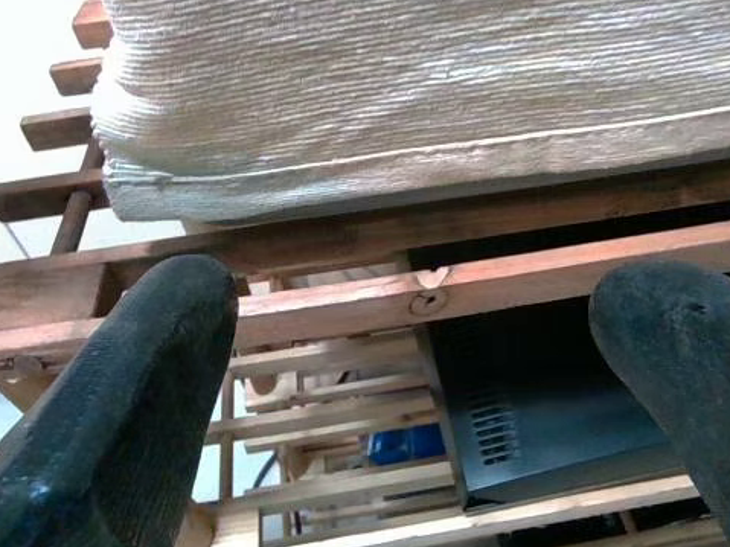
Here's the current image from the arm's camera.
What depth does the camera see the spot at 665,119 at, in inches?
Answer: Roughly 6.4 in
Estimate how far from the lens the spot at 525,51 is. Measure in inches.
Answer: Roughly 5.7 in
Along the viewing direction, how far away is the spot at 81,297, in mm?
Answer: Roughly 192 mm
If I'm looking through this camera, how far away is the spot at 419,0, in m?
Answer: Roughly 0.134 m
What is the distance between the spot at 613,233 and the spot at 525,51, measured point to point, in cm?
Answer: Roughly 9.4 cm
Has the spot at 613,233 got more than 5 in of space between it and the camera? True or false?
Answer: True
